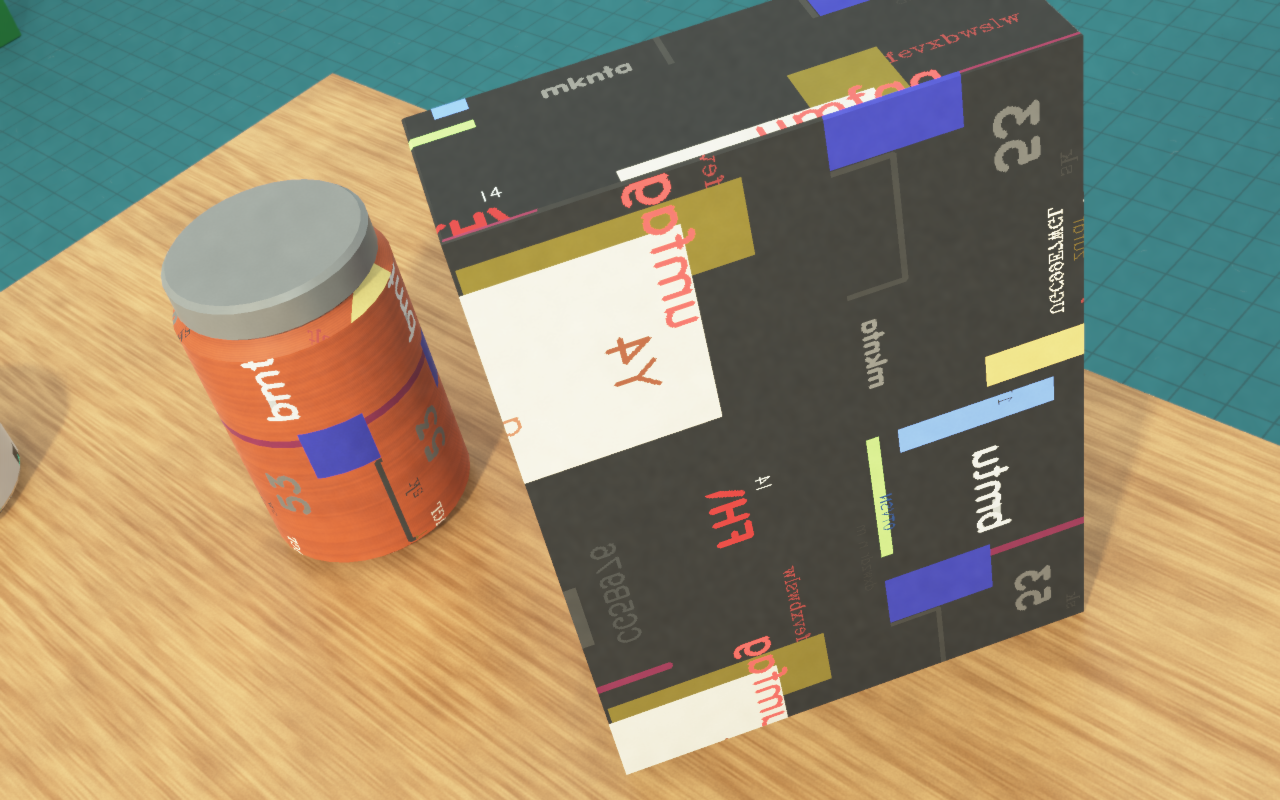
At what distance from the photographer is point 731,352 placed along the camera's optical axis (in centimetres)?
40.0

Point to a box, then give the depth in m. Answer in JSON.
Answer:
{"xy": [785, 344], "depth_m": 0.403}

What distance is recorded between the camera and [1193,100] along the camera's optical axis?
2.199 metres

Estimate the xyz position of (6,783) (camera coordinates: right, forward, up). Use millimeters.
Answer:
(-222, 547, -134)

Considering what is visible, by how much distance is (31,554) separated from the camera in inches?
24.86

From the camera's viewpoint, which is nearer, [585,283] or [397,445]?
[585,283]

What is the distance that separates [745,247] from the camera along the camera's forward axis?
0.380 meters

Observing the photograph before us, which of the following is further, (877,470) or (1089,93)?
(1089,93)

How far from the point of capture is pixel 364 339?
52.9 cm

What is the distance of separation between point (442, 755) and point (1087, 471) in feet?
0.807

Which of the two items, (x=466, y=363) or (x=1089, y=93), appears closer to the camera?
(x=466, y=363)

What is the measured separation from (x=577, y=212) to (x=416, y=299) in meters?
0.357

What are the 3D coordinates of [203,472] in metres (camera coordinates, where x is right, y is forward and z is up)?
(-0.181, 0.648, -0.030)

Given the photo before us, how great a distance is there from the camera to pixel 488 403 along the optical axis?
64.5 centimetres

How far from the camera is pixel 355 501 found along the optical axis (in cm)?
56.4

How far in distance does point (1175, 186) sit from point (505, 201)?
1875 millimetres

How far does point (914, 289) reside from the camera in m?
0.403

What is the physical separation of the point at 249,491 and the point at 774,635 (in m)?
0.257
